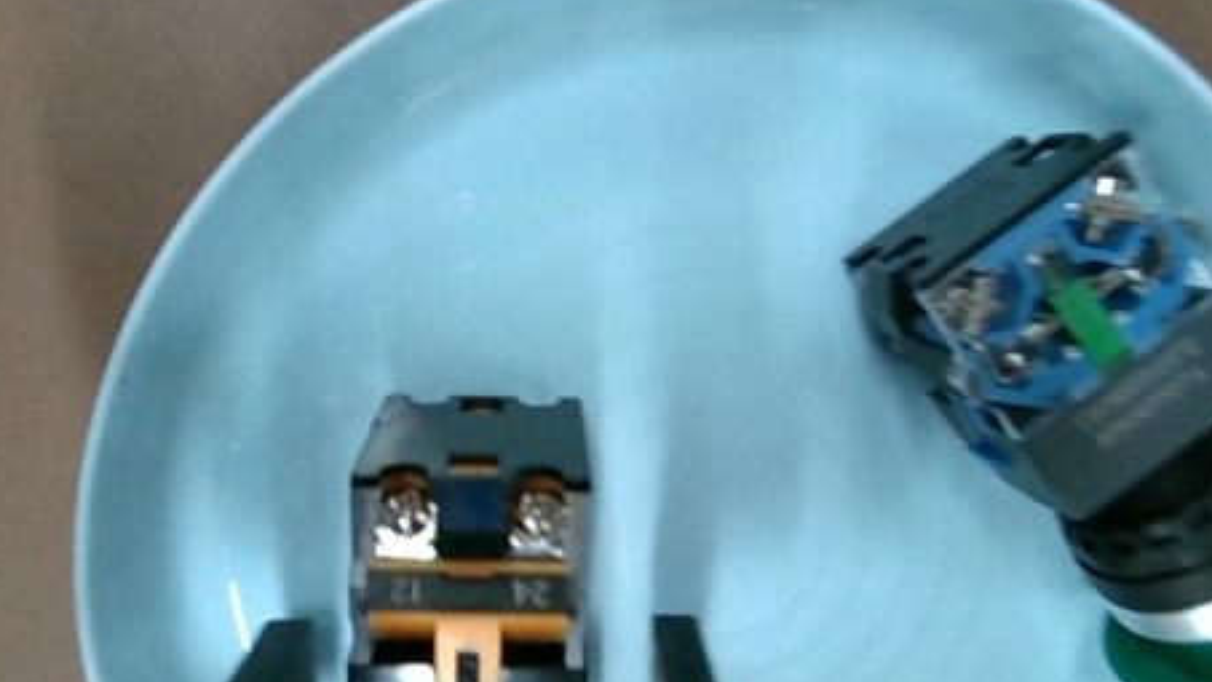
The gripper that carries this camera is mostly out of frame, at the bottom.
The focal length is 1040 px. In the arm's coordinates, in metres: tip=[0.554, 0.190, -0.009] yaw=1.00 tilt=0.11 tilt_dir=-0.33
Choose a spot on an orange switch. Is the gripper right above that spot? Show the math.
Orange switch: pixel (469, 629)
Where the gripper would land: (483, 670)
Gap right in the picture ≈ 0.000 m
Gap up in the picture ≈ 0.026 m
Picture right, in the arm's axes = (cos(yaw), sin(yaw)) = (cos(1.00), sin(1.00)) = (0.540, 0.841)
Picture up, in the arm's axes = (-sin(yaw), cos(yaw)) = (-0.841, 0.540)
Move = gap right × picture right + gap up × picture up = 0.000 × (0.540, 0.841) + 0.026 × (-0.841, 0.540) = (-0.022, 0.014) m
Goal = tip + move = (0.554, 0.190) + (-0.022, 0.014) = (0.532, 0.204) m
Length of the move = √((-0.022)² + 0.014²) = 0.026 m
Lined up (within 0.02 m)? 0.026 ≥ 0.02, so no
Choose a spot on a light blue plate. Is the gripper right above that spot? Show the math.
Light blue plate: pixel (702, 135)
Where the gripper would land: (483, 670)
Gap right in the picture ≈ 0.034 m
Gap up in the picture ≈ 0.084 m
Picture right, in the arm's axes = (cos(yaw), sin(yaw)) = (cos(1.00), sin(1.00)) = (0.540, 0.841)
Picture up, in the arm's axes = (-sin(yaw), cos(yaw)) = (-0.841, 0.540)
Move = gap right × picture right + gap up × picture up = 0.034 × (0.540, 0.841) + 0.084 × (-0.841, 0.540) = (-0.052, 0.074) m
Goal = tip + move = (0.554, 0.190) + (-0.052, 0.074) = (0.502, 0.264) m
Length of the move = √((-0.052)² + 0.074²) = 0.090 m
Lined up (within 0.02 m)? 0.090 ≥ 0.02, so no
